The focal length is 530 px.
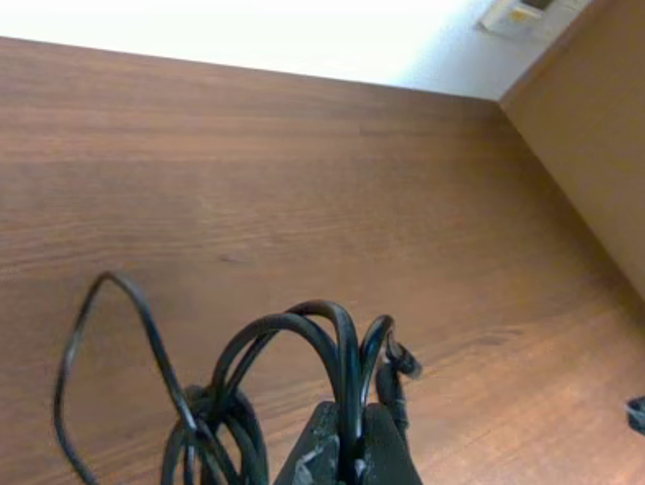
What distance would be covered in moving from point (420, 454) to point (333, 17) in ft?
1.65

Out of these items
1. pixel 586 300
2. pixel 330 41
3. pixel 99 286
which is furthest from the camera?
pixel 586 300

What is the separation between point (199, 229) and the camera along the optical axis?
1.571 feet

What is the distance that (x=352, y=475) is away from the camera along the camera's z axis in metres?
0.07

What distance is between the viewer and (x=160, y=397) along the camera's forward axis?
378 millimetres

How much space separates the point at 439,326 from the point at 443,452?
5.44 inches

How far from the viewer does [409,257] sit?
60.7cm

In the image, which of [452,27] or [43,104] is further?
[452,27]

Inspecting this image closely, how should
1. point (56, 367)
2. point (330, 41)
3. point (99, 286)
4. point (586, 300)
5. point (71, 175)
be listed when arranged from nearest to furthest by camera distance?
point (56, 367)
point (99, 286)
point (71, 175)
point (330, 41)
point (586, 300)

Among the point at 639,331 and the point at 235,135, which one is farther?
the point at 639,331

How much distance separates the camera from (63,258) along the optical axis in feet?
1.32

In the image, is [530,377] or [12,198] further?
[530,377]

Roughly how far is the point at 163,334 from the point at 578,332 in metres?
0.55

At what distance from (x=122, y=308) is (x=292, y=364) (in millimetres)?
141

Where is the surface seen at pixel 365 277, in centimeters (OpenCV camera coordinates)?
(4.5, 3.6, 55.2)

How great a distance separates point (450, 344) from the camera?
0.56 meters

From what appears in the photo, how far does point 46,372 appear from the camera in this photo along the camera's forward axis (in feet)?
1.15

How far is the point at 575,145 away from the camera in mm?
920

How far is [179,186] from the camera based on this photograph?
1.626 feet

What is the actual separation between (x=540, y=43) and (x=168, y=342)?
2.735 ft

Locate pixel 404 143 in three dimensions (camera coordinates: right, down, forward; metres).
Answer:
(0.117, -0.139, 0.746)

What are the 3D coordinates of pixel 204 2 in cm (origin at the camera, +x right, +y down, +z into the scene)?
(-12.0, -24.7, 55.6)

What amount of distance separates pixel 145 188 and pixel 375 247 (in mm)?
245
